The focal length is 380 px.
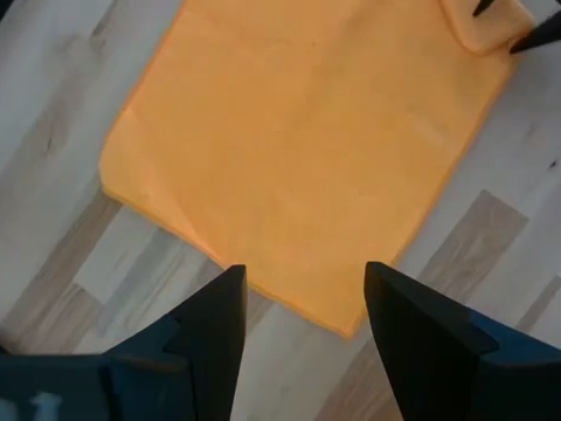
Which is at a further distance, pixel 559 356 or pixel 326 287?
pixel 326 287

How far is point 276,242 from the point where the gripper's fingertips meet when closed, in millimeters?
241

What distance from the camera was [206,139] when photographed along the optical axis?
1.178 ft

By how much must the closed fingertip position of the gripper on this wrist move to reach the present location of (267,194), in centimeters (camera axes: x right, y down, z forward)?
(-2.0, -3.5, 24.4)

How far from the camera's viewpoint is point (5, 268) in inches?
14.96

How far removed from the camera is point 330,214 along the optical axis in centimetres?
34.6

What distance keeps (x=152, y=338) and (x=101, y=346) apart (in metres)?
0.36

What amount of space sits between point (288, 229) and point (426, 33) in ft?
0.71

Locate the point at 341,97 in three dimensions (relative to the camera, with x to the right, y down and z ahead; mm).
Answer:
(56, -103, 349)

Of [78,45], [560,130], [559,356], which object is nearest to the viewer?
[559,356]

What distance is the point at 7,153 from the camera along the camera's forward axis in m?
0.38

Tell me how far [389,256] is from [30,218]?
0.36 m

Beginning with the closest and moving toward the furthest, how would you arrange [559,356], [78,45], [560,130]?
[559,356], [560,130], [78,45]

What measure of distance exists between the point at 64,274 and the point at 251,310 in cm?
19.5

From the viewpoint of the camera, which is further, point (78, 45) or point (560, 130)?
point (78, 45)

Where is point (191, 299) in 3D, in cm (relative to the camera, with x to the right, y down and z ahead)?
(-1.9, 1.9, 7.9)

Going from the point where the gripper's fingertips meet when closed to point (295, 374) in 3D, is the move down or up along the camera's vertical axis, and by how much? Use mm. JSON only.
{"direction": "down", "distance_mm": 131}

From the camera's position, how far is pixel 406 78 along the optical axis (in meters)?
0.34

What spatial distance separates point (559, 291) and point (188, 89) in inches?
14.74

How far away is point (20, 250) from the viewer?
379mm

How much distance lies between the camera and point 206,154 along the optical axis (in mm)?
359

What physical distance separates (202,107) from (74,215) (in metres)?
0.17

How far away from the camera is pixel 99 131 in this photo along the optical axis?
0.37m

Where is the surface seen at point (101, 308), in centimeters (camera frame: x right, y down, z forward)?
(-17.9, 9.7, 36.8)

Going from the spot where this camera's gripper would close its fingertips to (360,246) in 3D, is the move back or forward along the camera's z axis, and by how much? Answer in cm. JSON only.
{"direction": "forward", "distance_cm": 23.3}

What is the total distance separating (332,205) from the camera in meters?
0.35

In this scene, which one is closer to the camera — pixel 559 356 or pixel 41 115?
pixel 559 356
